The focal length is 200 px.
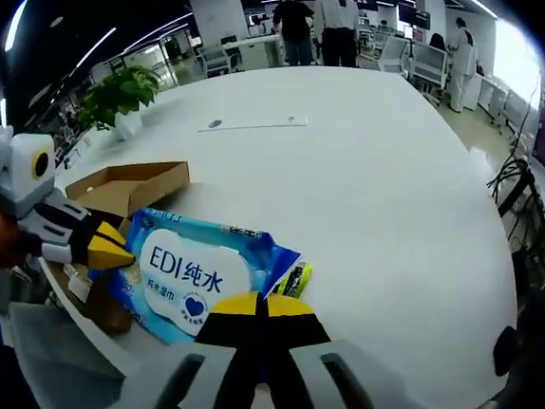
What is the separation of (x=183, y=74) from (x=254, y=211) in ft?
17.687

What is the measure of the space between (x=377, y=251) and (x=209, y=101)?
728 millimetres

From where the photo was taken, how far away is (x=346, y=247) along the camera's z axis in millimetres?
244

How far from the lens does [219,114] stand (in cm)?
55.4

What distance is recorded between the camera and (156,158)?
0.469 metres

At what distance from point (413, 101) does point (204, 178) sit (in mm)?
690

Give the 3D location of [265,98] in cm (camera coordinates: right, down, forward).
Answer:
(-1.9, -34.1, 57.8)

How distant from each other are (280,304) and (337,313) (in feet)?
0.466

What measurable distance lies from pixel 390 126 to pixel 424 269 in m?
0.346

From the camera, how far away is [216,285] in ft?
0.408

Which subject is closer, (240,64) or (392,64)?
(392,64)

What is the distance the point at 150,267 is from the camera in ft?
0.474

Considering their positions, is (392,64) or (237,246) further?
(392,64)

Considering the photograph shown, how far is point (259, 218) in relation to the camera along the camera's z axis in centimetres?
29.4

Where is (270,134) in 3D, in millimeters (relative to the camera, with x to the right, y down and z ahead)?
(-4, -158, 431)

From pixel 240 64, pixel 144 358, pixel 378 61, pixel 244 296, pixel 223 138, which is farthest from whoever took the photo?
pixel 240 64

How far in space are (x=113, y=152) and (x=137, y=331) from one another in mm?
712

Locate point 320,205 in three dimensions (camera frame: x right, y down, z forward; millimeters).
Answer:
(71, 1, 291)

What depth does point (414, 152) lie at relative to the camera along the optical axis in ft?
1.096

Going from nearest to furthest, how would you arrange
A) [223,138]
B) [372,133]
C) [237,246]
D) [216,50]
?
[237,246]
[372,133]
[223,138]
[216,50]

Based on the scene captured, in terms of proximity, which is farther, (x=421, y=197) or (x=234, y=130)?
(x=234, y=130)

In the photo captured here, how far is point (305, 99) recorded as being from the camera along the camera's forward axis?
20.96 inches

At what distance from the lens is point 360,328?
6.99 inches
